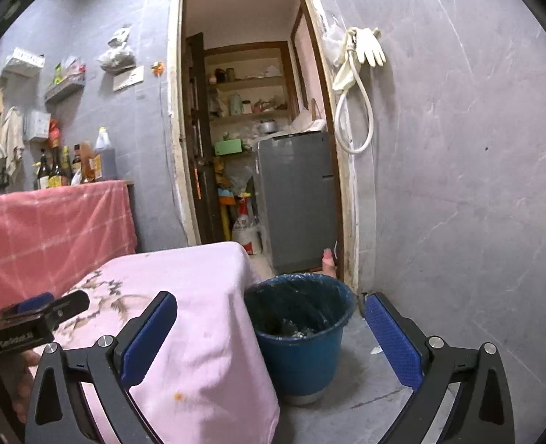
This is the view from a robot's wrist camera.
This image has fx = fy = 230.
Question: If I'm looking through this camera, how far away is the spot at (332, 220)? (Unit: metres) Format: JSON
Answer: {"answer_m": 1.370}

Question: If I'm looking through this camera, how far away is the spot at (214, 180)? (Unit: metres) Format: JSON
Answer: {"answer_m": 1.688}

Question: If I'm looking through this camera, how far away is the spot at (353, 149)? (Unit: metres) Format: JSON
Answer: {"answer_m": 0.902}

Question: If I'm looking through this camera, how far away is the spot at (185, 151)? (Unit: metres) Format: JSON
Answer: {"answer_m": 0.897}

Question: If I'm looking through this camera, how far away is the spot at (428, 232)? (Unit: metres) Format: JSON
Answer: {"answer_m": 0.604}

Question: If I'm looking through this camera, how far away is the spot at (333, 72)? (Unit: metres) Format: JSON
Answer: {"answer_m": 0.832}

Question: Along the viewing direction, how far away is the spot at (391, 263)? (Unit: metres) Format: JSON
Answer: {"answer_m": 0.861}

